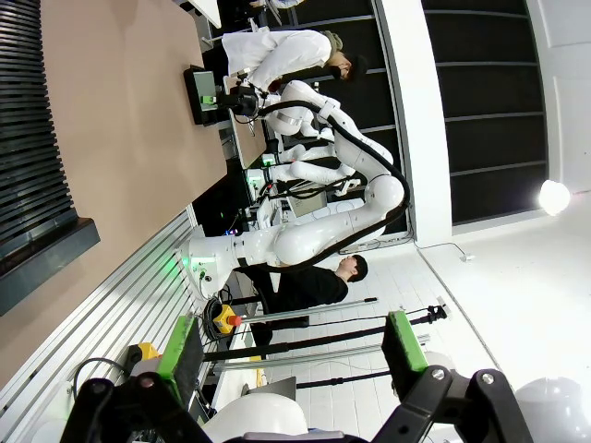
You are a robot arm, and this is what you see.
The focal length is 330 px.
The spot at (562, 193) lies at roughly 2.3 m from the camera.
Measured point to point, the spot at (452, 270) and the spot at (562, 193) are 2.1 m apart.
The distance from the camera to the spot at (572, 159) is 4.0 m.
In this image, the depth of the spot at (263, 225) is roughly 2.2 m.
From the camera's viewpoint, the closer of the spot at (452, 270) and the spot at (315, 422) is the spot at (315, 422).
